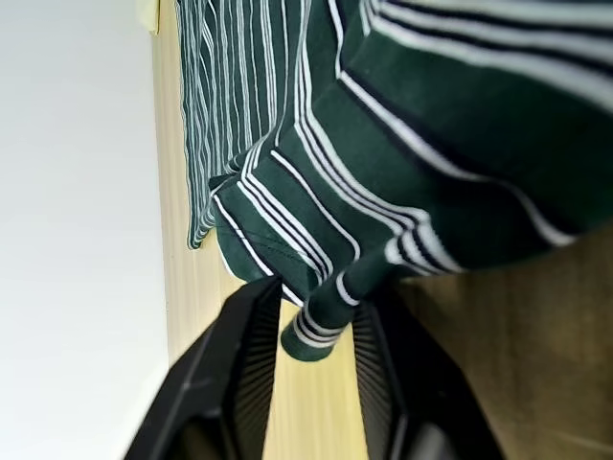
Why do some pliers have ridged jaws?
The ridges help the jaws hold things without slipping.
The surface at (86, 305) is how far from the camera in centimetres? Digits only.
53.6
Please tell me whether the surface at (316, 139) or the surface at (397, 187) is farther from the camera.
surface at (316, 139)
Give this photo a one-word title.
Stripes
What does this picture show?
A black two-fingered gripper is at a fold of dark green fabric with white and black stripes, over a light wood-look surface.
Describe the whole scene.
A dark green striped cloth lies bunched on a pale wood-look surface, with part of it raised close to the camera. Two black ribbed gripper fingers reach in from the bottom edge around a fold of the cloth. A plain white area fills the left side.
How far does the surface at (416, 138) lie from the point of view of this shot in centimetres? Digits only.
6.7
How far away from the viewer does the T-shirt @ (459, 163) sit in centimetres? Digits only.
5.9
